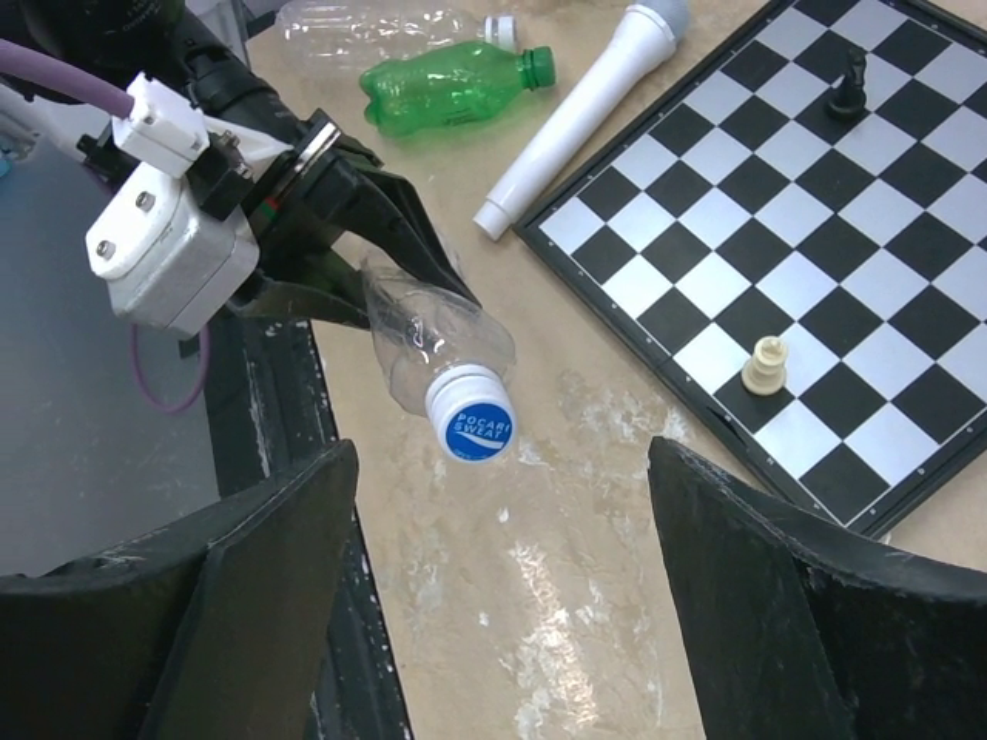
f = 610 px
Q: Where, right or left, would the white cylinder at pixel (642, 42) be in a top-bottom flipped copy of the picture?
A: right
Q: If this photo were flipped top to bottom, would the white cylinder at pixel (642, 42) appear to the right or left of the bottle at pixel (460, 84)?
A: right
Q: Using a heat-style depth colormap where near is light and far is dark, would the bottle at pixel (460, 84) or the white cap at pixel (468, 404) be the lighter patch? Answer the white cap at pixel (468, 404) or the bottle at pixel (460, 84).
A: the white cap
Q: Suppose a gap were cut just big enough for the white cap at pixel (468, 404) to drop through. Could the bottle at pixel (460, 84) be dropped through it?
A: no
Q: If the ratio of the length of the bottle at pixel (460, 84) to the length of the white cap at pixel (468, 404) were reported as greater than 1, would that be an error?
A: no
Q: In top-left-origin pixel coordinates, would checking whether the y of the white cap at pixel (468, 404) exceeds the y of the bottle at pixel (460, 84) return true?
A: yes
